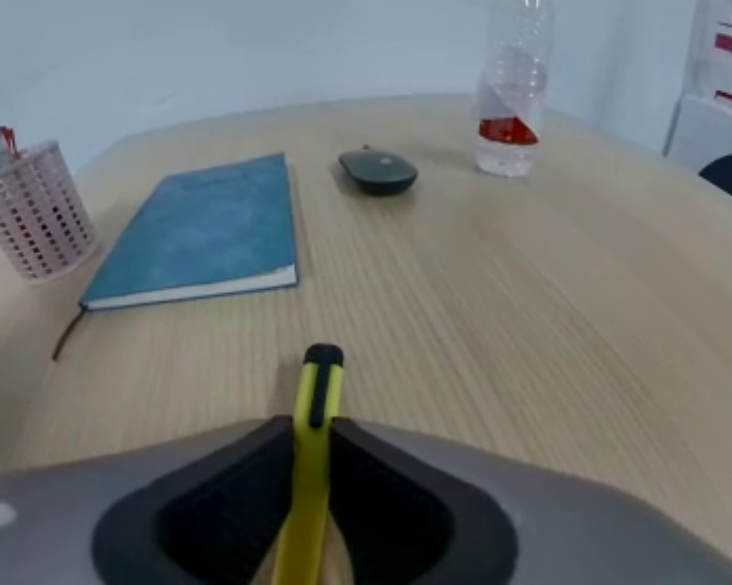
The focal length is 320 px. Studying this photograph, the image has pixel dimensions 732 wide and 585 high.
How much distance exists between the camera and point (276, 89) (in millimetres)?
630

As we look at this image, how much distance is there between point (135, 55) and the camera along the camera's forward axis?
47.7 cm

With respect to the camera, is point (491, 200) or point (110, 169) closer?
point (491, 200)

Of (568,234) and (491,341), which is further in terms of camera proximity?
(568,234)

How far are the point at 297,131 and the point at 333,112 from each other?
14.5cm

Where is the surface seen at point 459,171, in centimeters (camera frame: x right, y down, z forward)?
(10.3, -12.8, 32.6)

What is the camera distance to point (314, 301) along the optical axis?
179 millimetres

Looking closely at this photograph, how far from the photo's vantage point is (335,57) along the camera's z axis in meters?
0.617

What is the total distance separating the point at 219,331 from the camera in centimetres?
15.8

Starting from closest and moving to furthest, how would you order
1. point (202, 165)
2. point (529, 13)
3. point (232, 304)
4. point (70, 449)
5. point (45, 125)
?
point (70, 449)
point (232, 304)
point (529, 13)
point (202, 165)
point (45, 125)

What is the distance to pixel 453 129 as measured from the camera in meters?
0.457

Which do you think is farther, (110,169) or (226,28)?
(226,28)

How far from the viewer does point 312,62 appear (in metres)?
0.610

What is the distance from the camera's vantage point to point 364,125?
0.477 m

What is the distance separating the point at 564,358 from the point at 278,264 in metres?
0.165

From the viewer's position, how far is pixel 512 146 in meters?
0.293

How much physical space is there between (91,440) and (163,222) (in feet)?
0.599

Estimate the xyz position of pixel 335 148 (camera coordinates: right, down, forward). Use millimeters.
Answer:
(-36, -187, 386)

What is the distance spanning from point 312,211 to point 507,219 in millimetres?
162

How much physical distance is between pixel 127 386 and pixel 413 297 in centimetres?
16.0

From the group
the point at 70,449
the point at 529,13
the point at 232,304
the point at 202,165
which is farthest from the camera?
the point at 202,165

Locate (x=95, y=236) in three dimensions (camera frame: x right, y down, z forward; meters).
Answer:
(-0.238, -0.047, 0.218)

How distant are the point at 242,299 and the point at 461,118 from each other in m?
0.516
